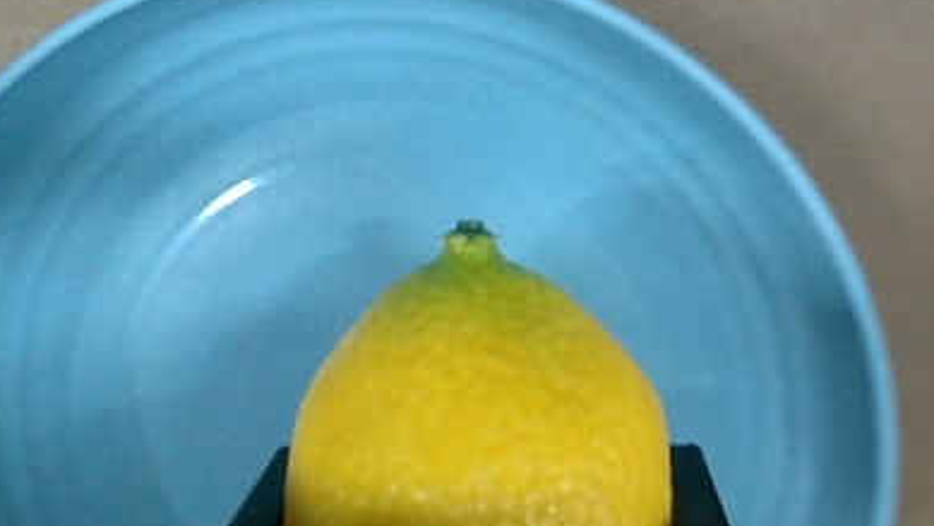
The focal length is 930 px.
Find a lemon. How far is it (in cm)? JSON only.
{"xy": [479, 488], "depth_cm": 11.3}
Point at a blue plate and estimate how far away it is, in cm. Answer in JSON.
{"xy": [130, 253], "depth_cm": 18.5}
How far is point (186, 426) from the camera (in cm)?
19.3
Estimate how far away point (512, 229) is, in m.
0.183
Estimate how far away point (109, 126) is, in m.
0.175
